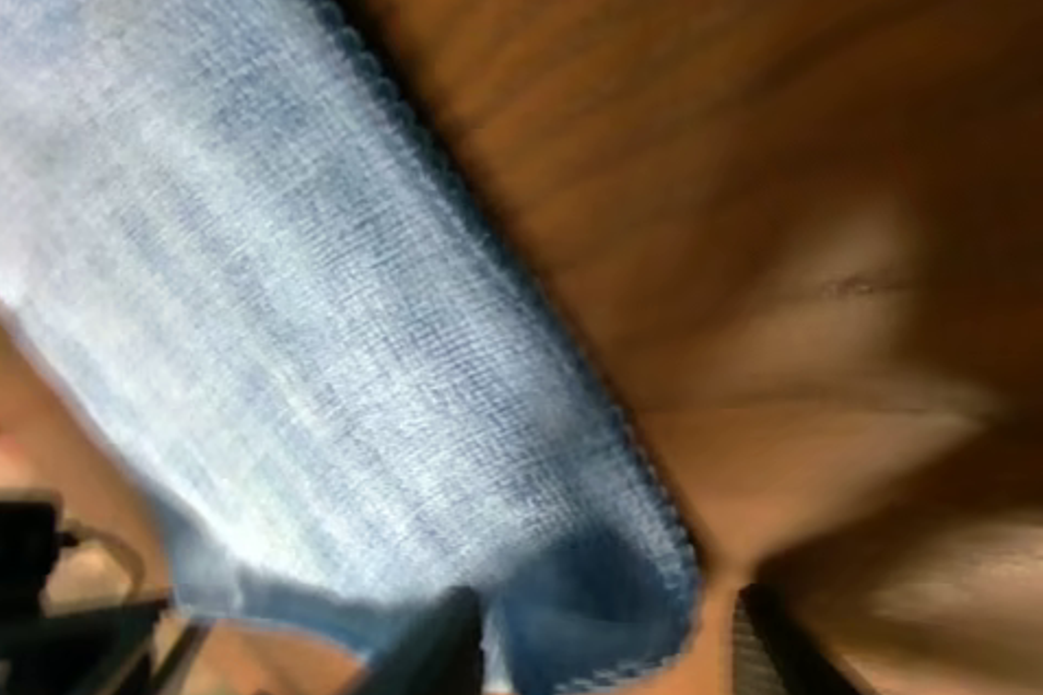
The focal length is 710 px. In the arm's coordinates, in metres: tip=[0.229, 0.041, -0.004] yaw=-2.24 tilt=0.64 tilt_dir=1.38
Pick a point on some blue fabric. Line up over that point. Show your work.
Blue fabric: pixel (189, 189)
Going straight down, the gripper lands at: (649, 574)
Offset right in the picture ≈ -0.097 m
Offset up in the picture ≈ 0.033 m
Picture right, in the arm's axes = (cos(yaw), sin(yaw)) = (cos(-2.24), sin(-2.24)) = (-0.620, -0.784)
Picture up, in the arm's axes = (-sin(yaw), cos(yaw)) = (0.784, -0.620)
Move = offset right × picture right + offset up × picture up = -0.097 × (-0.620, -0.784) + 0.033 × (0.784, -0.620) = (0.086, 0.056) m
Goal = tip + move = (0.229, 0.041) + (0.086, 0.056) = (0.315, 0.097) m
Length of the move = √(0.086² + 0.056²) = 0.103 m
Lined up already (within 0.02 m)? 0.103 ≥ 0.02, so no
